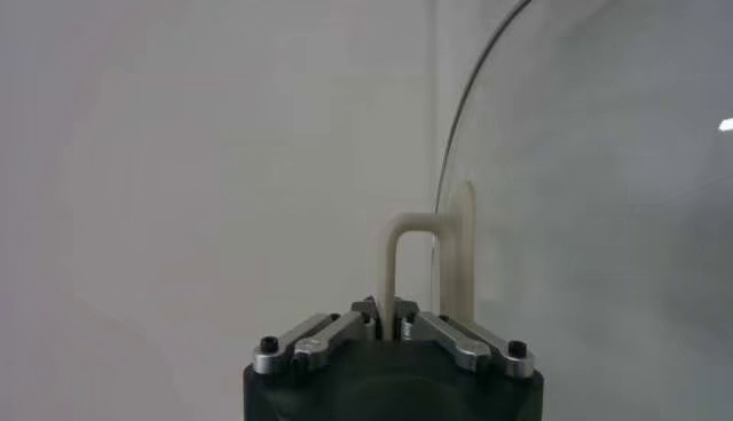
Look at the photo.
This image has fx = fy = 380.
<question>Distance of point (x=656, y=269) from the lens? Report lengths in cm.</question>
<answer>around 20.8 cm</answer>
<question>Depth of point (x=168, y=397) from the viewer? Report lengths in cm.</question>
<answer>around 53.0 cm</answer>
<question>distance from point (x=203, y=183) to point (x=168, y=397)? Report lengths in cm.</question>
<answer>around 30.8 cm</answer>
